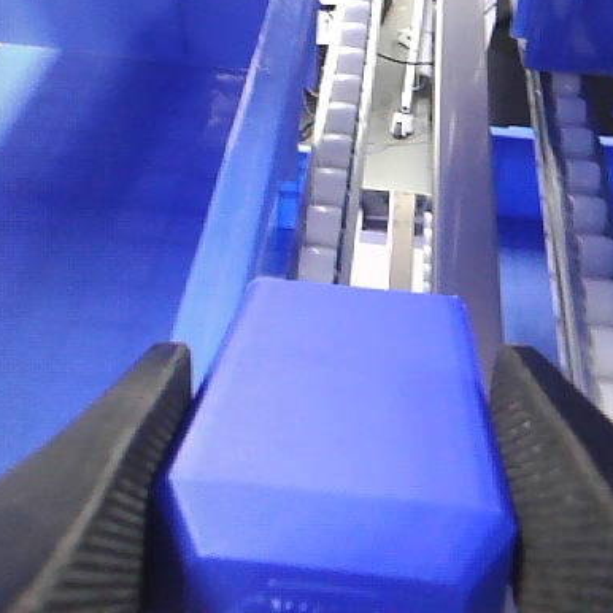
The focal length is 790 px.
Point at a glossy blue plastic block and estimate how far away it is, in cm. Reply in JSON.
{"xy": [337, 481], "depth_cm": 8.4}
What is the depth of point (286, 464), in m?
0.087
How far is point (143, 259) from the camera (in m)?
0.460
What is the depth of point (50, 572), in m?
0.061
